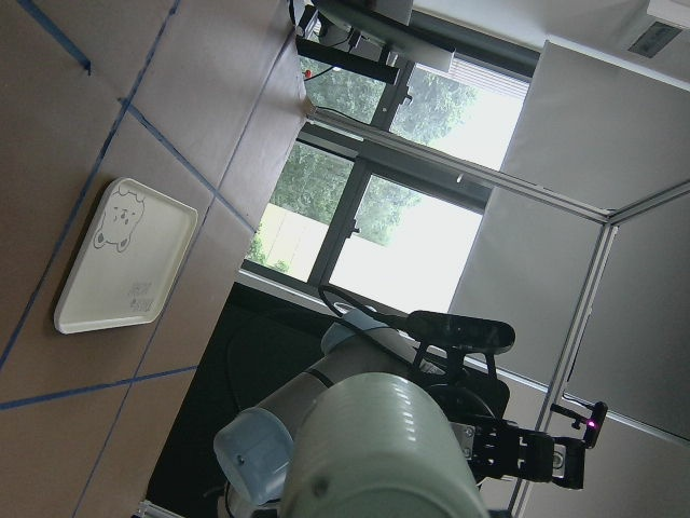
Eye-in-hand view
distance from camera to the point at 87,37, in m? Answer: 0.516
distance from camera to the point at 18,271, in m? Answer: 0.547
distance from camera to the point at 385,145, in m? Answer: 1.431
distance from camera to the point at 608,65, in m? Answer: 2.679
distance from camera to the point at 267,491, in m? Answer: 0.409
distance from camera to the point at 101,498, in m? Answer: 1.034
